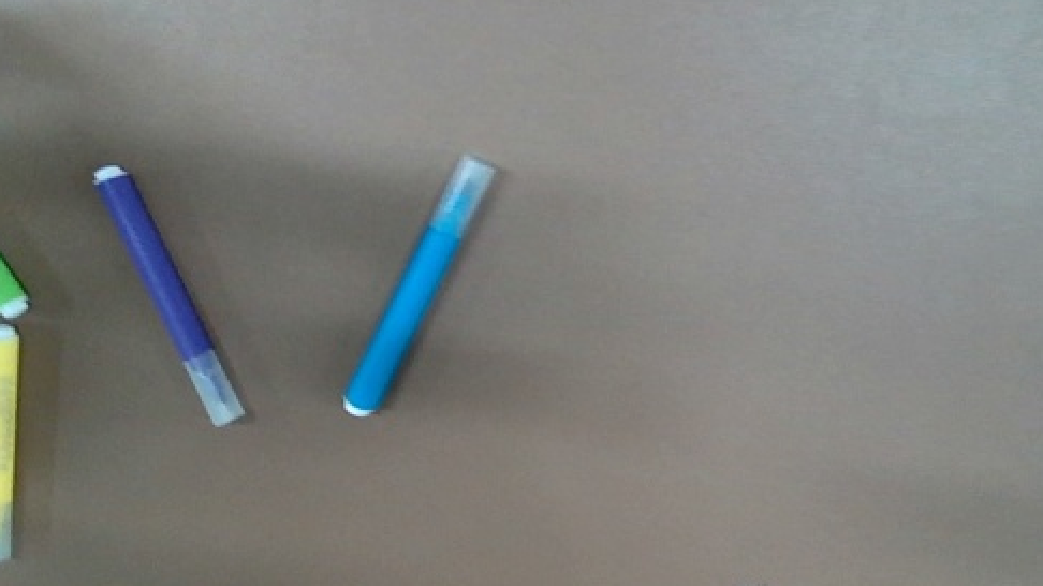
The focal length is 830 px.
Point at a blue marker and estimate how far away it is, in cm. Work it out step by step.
Location: (468, 181)
Endpoints: (355, 415), (480, 161)
Apparent size = √((480 - 355)² + (415 - 161)²) = 283 px
Actual size ≈ 13.2 cm
Depth = focal length · actual size / apparent size = 830 · 13.2 / 283 = 38.7 cm
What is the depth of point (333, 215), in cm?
38.3
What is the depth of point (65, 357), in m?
0.419
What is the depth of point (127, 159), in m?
0.392
